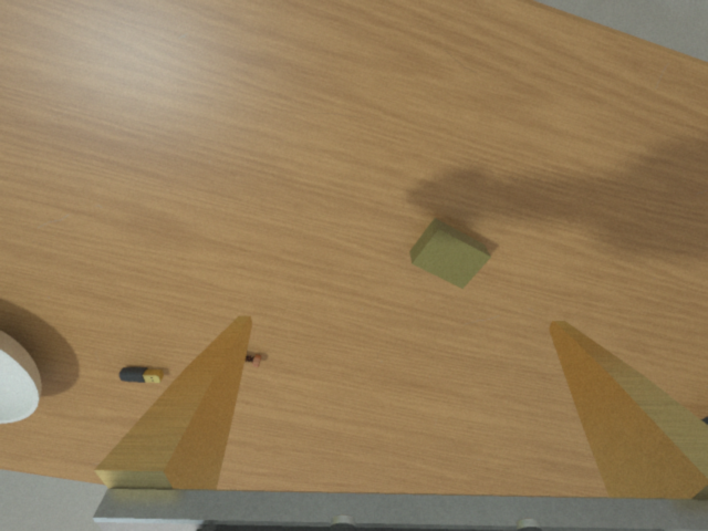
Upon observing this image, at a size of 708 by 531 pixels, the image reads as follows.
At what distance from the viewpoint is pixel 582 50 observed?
17.4cm

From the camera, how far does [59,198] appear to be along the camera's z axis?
0.726 feet

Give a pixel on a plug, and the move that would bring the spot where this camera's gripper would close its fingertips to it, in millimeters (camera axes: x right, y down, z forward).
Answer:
[141,375], offset (-181, 66, 165)

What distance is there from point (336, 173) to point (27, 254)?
210mm

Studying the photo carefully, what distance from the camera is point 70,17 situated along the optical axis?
172mm

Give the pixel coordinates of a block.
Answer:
(449, 253)

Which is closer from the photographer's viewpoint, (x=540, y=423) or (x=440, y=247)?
(x=440, y=247)

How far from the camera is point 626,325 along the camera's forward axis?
26.5cm

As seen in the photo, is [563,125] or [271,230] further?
[271,230]

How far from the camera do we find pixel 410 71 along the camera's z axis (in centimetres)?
18.0

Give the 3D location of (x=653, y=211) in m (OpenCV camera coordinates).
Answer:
(0.173, -0.031, 0.217)

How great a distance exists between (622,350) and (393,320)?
172 millimetres

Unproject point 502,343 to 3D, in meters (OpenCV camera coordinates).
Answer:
(0.110, 0.057, 0.277)

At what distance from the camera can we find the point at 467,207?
218mm

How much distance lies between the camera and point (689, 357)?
0.281m

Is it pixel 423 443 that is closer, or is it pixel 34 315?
pixel 34 315

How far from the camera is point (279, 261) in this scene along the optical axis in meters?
0.242

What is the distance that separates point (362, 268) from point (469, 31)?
0.138 meters

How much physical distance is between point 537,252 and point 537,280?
0.022 m
